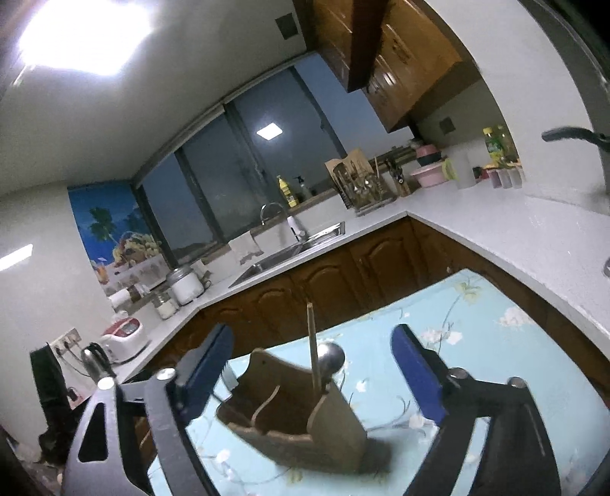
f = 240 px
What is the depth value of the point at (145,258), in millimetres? 1885 millimetres
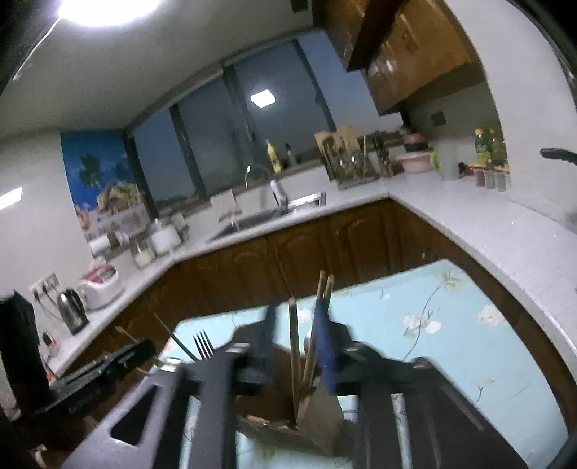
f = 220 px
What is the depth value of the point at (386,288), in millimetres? 456 millimetres
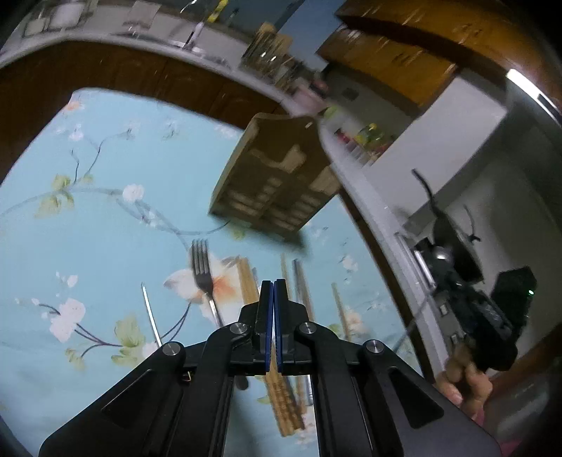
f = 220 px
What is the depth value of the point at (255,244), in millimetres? 323 millimetres
